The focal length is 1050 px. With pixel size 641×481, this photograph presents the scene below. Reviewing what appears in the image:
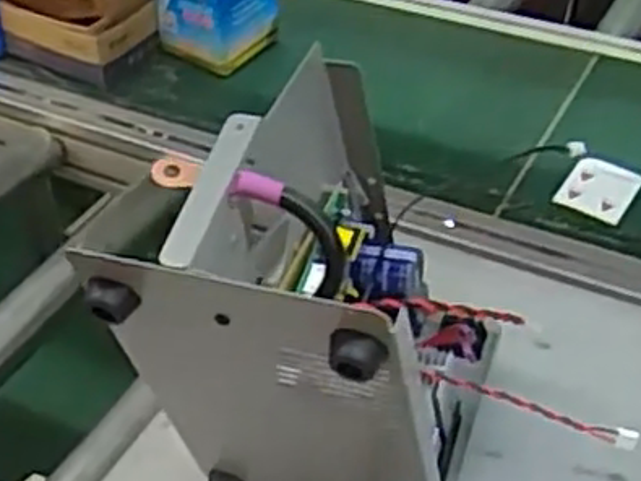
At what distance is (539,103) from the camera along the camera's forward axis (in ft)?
3.475

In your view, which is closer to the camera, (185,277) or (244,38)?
(185,277)

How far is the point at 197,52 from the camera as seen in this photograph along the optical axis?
1.072 metres

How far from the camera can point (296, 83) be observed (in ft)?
1.844

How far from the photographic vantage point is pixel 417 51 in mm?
1121

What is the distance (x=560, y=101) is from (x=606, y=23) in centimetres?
21.4

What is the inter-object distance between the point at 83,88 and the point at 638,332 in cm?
60.5

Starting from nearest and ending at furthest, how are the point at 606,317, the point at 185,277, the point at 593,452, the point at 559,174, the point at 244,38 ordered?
1. the point at 185,277
2. the point at 593,452
3. the point at 606,317
4. the point at 559,174
5. the point at 244,38

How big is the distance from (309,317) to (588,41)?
0.766 metres

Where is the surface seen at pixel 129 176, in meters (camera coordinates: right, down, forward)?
(-0.193, -0.064, 1.048)

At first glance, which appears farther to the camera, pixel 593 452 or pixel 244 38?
pixel 244 38

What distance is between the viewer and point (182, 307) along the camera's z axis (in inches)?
18.75

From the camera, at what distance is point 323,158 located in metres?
0.614

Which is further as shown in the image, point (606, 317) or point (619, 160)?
point (619, 160)

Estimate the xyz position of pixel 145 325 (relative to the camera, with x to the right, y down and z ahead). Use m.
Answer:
(-0.086, 0.042, 0.510)

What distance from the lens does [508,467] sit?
694mm

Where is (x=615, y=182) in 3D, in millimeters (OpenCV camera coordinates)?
(253, -49, 908)

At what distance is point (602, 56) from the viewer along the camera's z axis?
1.099m

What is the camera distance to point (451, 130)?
1.043 m

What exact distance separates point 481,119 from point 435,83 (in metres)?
0.073

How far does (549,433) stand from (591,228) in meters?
0.232

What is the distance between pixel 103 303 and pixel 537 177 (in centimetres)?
54.8

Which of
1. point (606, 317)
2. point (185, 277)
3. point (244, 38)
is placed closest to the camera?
point (185, 277)
